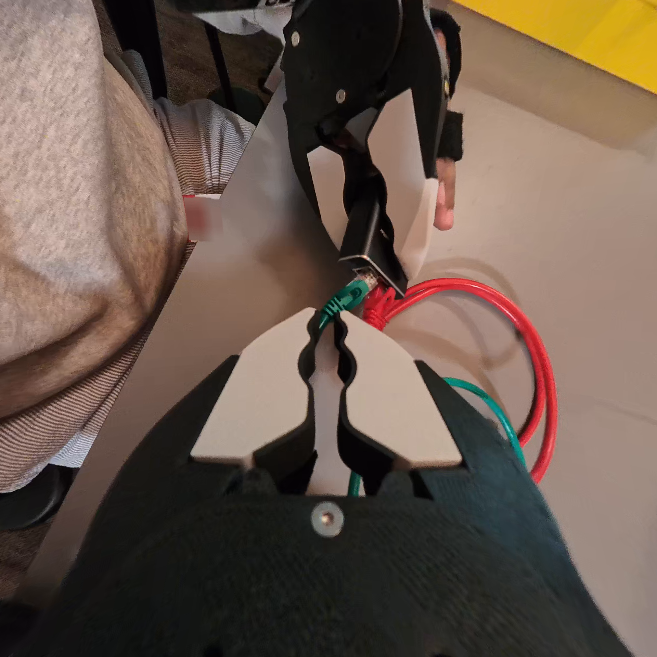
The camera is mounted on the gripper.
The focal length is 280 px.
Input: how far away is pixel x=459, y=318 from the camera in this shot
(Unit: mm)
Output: 234
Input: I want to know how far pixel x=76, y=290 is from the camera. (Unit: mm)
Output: 197
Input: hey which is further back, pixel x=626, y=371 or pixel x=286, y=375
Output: pixel x=626, y=371
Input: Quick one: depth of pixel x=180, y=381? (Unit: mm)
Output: 205
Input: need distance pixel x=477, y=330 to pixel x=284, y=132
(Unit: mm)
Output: 239
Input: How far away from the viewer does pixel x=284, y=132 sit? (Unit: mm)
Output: 240
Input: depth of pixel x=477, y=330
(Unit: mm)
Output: 235
